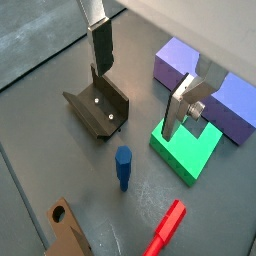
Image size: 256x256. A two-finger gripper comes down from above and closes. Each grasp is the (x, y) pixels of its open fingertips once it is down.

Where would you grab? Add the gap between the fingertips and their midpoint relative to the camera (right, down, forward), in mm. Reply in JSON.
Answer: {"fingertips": [[108, 168], [138, 167]], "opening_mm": 44, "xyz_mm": [-2, 44, 230]}

